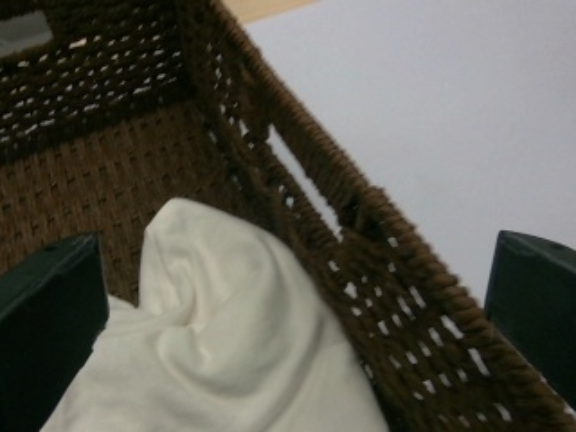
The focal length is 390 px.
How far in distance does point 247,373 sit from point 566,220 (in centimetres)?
23.8

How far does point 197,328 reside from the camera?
197 millimetres

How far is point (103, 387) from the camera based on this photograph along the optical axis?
175 mm

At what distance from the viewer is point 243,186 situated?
0.270m

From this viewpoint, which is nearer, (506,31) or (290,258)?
(290,258)

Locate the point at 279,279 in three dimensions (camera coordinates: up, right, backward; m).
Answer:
(-0.035, -0.005, -0.212)

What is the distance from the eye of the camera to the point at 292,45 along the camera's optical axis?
37.6 centimetres

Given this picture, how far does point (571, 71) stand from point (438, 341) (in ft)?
1.135

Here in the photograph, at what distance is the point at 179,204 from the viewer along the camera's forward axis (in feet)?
0.778

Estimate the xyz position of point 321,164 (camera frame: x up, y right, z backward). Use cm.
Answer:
(2.1, 1.3, -16.2)

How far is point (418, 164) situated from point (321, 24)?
7.69 inches

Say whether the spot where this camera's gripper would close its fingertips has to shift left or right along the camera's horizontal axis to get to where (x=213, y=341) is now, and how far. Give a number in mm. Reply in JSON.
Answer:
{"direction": "left", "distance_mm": 40}

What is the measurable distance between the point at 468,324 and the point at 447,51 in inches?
13.15

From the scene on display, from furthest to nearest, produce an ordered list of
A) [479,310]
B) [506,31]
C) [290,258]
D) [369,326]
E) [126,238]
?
[506,31], [126,238], [290,258], [369,326], [479,310]

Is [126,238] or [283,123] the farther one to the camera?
[126,238]

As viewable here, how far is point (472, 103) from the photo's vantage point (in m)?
0.338

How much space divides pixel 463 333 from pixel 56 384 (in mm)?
110

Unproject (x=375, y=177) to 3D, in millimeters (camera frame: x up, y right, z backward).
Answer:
(28, 63, -291)

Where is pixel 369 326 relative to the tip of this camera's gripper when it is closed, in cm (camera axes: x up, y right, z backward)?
(-4.3, 3.3, -6.3)

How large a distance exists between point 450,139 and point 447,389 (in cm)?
22.2

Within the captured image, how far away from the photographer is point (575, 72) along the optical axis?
362 mm

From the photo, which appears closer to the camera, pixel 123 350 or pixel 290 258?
pixel 123 350

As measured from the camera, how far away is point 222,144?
0.287m

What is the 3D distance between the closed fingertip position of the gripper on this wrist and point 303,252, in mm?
100

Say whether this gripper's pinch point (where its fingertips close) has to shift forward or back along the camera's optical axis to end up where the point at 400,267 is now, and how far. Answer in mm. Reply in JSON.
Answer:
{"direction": "forward", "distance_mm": 27}

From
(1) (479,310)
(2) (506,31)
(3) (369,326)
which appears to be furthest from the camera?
(2) (506,31)

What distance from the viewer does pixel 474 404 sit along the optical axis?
13.3cm
